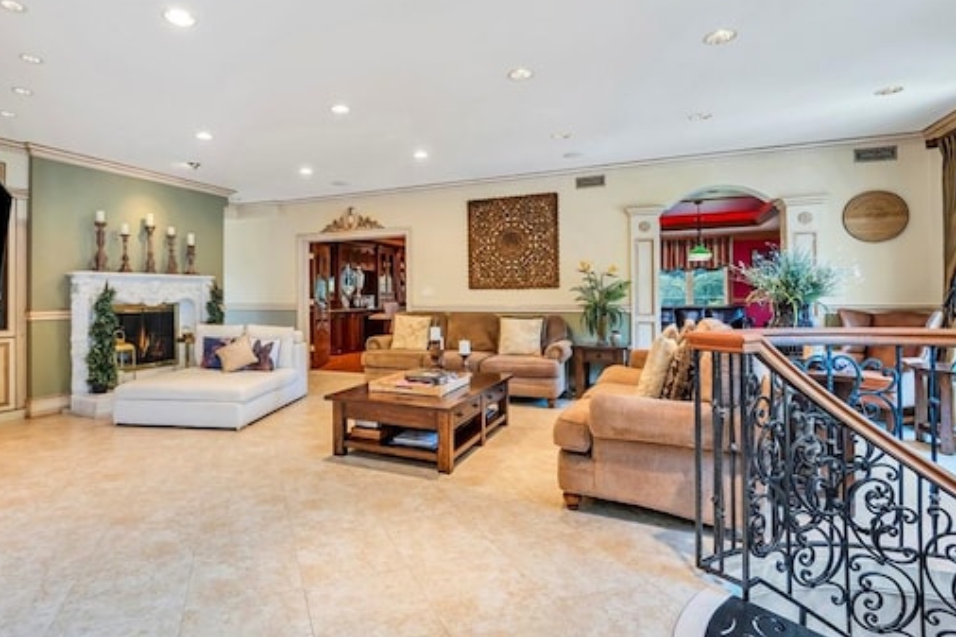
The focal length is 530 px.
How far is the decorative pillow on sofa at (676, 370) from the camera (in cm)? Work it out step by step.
Edge pixels: (684, 340), (667, 399)
Real size ≈ 33.3 cm
Size in pixels = sqrt((684 - 667)^2 + (399 - 340)^2) = 61 px
Distance from the camera = focal length * real size / size in pixels = 530 * 33.3 / 61 = 289.3 cm
